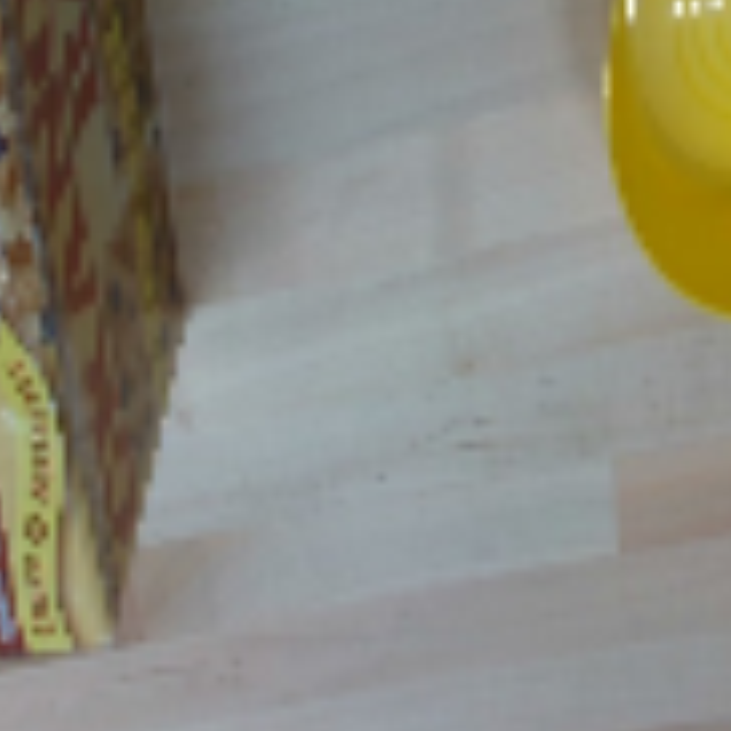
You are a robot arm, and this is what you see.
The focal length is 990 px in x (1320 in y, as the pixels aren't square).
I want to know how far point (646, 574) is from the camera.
41.7 centimetres

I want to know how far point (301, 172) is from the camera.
36.0 centimetres

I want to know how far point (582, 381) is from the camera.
38.6 centimetres

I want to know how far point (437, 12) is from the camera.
33.8 centimetres

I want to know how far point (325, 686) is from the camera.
44.3 centimetres

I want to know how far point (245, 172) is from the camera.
36.0 centimetres

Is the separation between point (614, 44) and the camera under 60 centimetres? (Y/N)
Y

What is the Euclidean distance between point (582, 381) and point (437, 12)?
12.2 centimetres

